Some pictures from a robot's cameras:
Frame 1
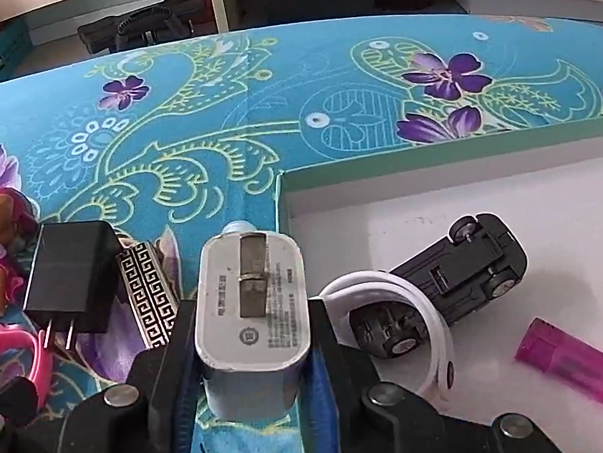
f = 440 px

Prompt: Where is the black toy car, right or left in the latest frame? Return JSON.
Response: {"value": "right"}

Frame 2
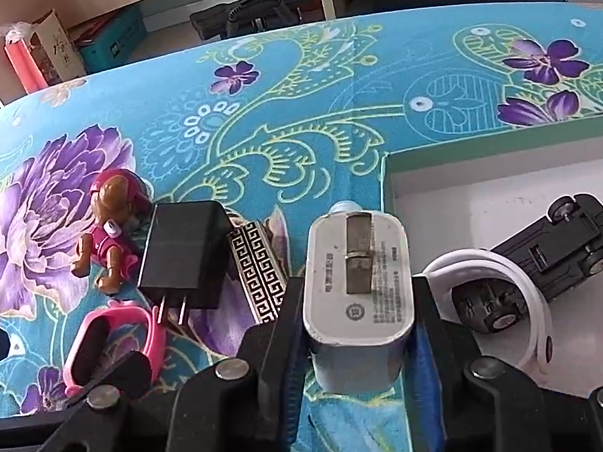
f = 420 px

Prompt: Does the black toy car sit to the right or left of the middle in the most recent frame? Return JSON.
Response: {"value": "right"}

